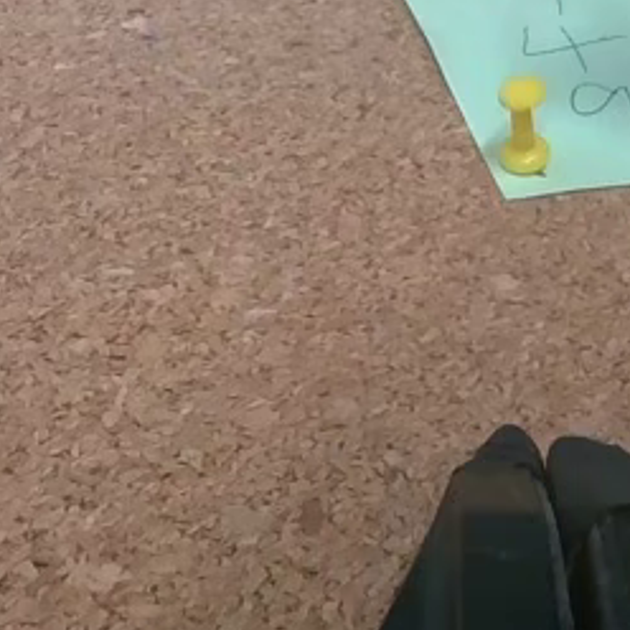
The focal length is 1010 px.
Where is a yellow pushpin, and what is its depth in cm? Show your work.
Pixel: (524, 153)
Edges: (525, 77), (525, 174)
Apparent size = 174 - 77 = 97 px
Actual size ≈ 1.4 cm
Distance from the camera = focal length × actual size / apparent size = 1010 × 1.4 / 97 = 14.6 cm
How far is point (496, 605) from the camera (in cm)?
6.9
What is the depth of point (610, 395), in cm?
12.1
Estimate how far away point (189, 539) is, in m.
0.103
